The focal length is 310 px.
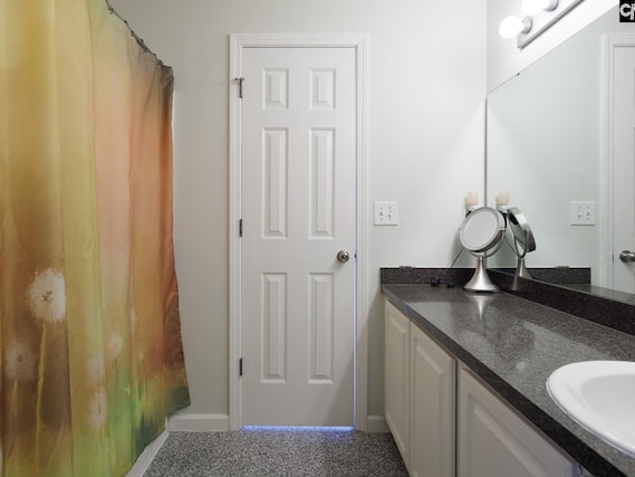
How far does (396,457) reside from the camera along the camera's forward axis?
1.53 meters

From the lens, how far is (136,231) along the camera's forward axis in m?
1.33

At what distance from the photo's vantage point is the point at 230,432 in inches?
66.3

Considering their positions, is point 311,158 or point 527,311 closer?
point 527,311

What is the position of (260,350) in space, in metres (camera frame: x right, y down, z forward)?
(-0.32, 0.62, 1.73)

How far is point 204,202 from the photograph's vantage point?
1.71 meters

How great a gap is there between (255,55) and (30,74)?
1193 mm

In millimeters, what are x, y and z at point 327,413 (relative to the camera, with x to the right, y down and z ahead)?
(52, 969, 1730)

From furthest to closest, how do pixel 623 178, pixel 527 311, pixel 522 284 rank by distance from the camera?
pixel 522 284 → pixel 527 311 → pixel 623 178

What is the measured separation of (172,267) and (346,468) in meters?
1.30

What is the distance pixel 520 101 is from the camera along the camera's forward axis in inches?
60.8

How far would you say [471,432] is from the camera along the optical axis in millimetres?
843

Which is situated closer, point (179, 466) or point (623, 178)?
point (623, 178)

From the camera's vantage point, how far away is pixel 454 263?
1.79m

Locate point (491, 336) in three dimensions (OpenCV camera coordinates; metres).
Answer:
(0.50, 0.28, 0.91)

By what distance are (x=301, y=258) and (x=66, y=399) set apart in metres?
1.14

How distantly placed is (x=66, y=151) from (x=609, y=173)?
5.58ft

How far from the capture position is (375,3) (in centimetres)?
173

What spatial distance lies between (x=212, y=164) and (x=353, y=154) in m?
0.78

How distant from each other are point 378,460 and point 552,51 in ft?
6.45

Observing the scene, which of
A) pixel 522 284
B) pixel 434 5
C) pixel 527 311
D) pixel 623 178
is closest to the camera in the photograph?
pixel 623 178

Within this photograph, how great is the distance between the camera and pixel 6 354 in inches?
28.3

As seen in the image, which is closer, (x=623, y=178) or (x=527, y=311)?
(x=623, y=178)
